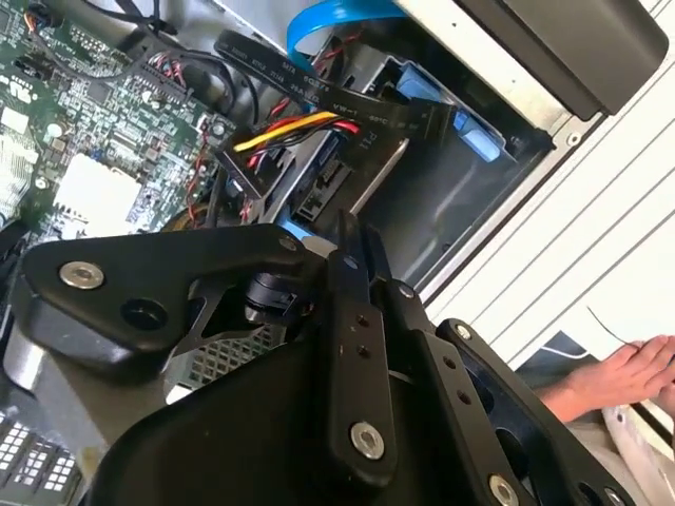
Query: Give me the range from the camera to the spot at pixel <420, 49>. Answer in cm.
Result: about 14.3 centimeters
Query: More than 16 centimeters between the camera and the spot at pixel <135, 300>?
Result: no
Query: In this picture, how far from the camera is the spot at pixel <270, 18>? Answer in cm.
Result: about 18.0 centimeters
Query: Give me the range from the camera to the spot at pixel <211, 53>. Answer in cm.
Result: about 26.2 centimeters
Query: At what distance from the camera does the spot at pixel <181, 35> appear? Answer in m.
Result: about 0.256 meters
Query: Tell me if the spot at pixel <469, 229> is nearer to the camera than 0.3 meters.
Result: yes
